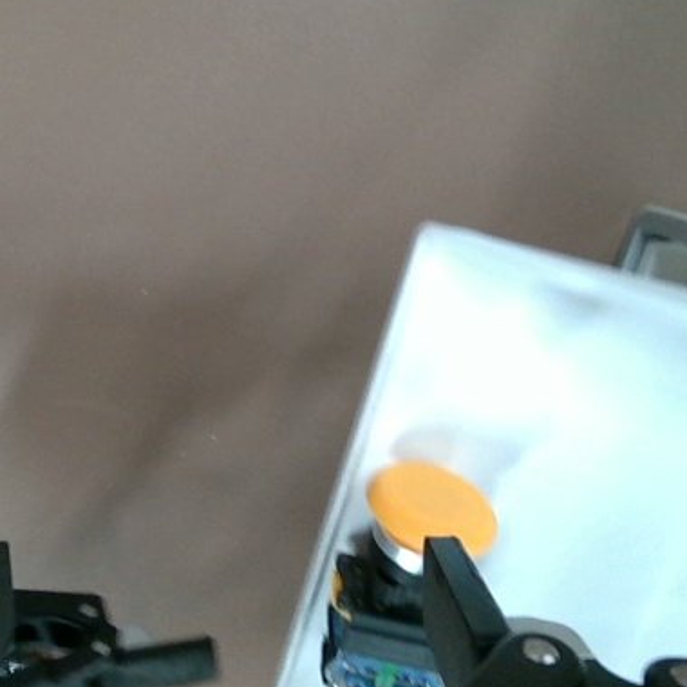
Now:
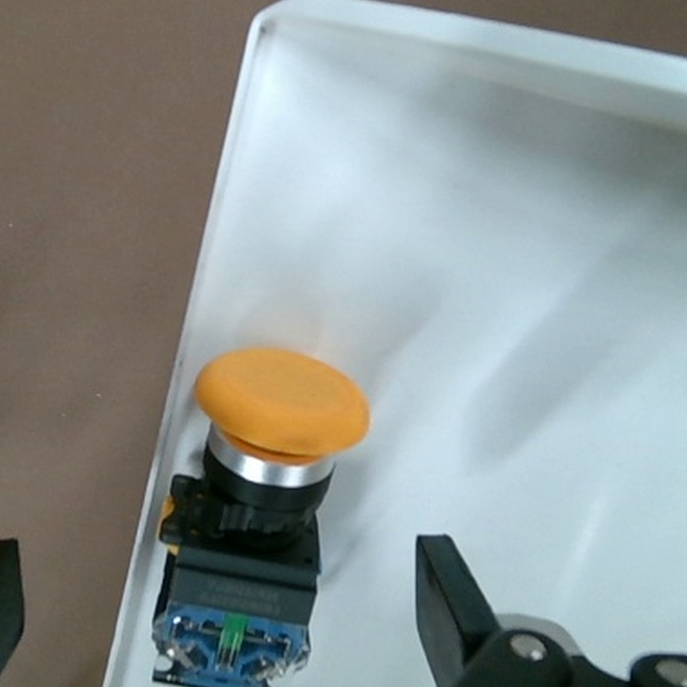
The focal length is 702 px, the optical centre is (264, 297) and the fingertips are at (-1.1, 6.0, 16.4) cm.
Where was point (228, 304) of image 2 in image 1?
[387, 429]
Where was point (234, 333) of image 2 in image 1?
[390, 450]
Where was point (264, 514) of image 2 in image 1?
[422, 594]
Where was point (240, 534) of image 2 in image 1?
[401, 608]
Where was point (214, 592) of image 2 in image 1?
[376, 647]
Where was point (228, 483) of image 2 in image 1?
[388, 568]
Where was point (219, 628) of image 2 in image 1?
[376, 673]
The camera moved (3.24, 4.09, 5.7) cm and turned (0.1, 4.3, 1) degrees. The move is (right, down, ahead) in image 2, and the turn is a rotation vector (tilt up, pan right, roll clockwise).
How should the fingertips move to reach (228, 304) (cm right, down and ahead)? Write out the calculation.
In image 1: (387, 429)
Lens distortion: small
Without the rotation = (387, 429) rotated by (-0.1, -4.3, -1) degrees = (336, 427)
Parallax in y = 427 - 304 = 123 px
Pixels from centre = 427 - 297 = 130 px
Depth = (focal length * move down - pixels from centre * move ahead) / parallax = (702 * 4.09 - 130 * 5.7) / 123 = (2871.18 - 741) / 123 = 2130.18 / 123 = 17.3 cm
Right of the camera = (x - centre x) * depth / focal length = (228 - 264) * 17.3 / 702 = -0.9 cm
Down from the camera = (y - centre y) * depth / focal length = (304 - 297) * 17.3 / 702 = 0.2 cm
From the fingertips = (right, down, depth) - fingertips = (-0.9, 0.2, 17.3) - (-1.1, 6.0, 16.4) = (0.2, -5.8, 0.9) cm
If I closed now, would that point be between the fingertips? no
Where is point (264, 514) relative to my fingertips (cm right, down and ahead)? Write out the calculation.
In image 1: (422, 594)
Lens distortion: small
Without the rotation = (422, 594) rotated by (-0.1, -4.3, -1) degrees = (373, 589)
Parallax in x = 373 - 264 = 109 px
Pixels from centre = 373 - 264 = 109 px
Depth = (focal length * move right - pixels from centre * move ahead) / parallax = (702 * 3.24 - 109 * 5.7) / 109 = (2274.48 - 621.3) / 109 = 1653.18 / 109 = 15.2 cm
Right of the camera = (x - centre x) * depth / focal length = (264 - 264) * 15.2 / 702 = 0.0 cm
Down from the camera = (y - centre y) * depth / focal length = (514 - 297) * 15.2 / 702 = 4.7 cm
From the fingertips = (right, down, depth) - fingertips = (0.0, 4.7, 15.2) - (-1.1, 6.0, 16.4) = (1.1, -1.3, -1.2) cm
If I closed now, would that point be between the fingertips? maybe
